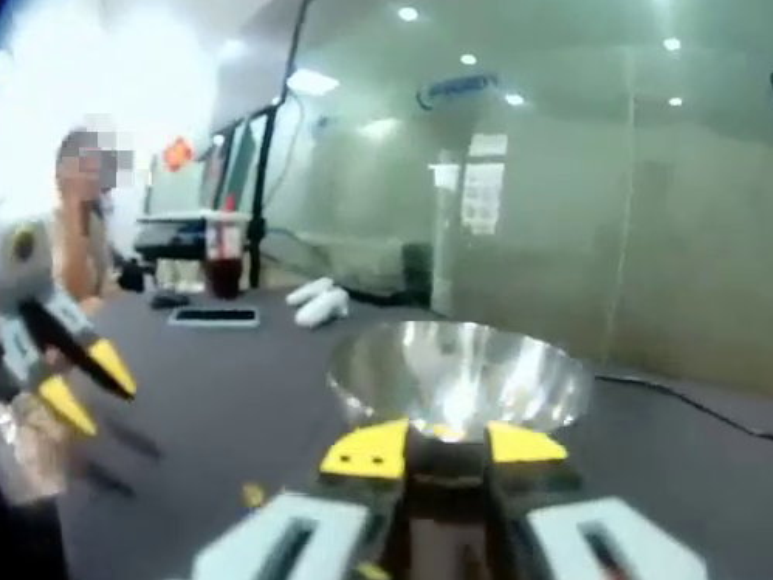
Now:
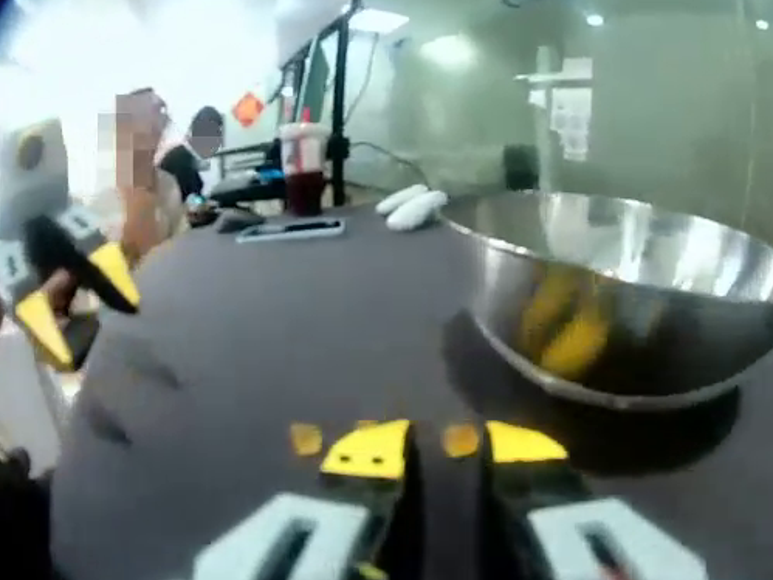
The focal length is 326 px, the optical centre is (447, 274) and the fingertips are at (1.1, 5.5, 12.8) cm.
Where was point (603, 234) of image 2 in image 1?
[450, 362]
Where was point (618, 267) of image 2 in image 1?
[459, 387]
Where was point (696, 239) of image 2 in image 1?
[523, 362]
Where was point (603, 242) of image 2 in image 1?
[449, 368]
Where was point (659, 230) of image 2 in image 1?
[493, 358]
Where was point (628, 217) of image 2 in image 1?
[469, 348]
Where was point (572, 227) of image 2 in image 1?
[428, 356]
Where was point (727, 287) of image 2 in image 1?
[537, 407]
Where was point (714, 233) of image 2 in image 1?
[537, 354]
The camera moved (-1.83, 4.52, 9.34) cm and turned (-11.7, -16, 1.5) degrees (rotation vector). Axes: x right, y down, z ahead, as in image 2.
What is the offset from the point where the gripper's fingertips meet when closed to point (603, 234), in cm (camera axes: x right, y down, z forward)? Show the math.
In image 1: (450, 362)
Lens distortion: too large to triangulate
Estimated depth ≈ 22.0 cm
Right of the camera ≈ 11.5 cm
Down from the camera ≈ -2.9 cm
From the fingertips = (right, down, depth) − fingertips = (11.5, -2.9, 22.0) − (1.1, 5.5, 12.8) = (10.4, -8.4, 9.2) cm
Between the fingers? no
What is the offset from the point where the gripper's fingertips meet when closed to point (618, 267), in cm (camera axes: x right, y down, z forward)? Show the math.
In image 1: (459, 387)
Lens distortion: too large to triangulate
Estimated depth ≈ 20.6 cm
Right of the camera ≈ 12.0 cm
Down from the camera ≈ -0.5 cm
From the fingertips = (right, down, depth) − fingertips = (12.0, -0.5, 20.6) − (1.1, 5.5, 12.8) = (10.9, -6.0, 7.8) cm
Between the fingers? no
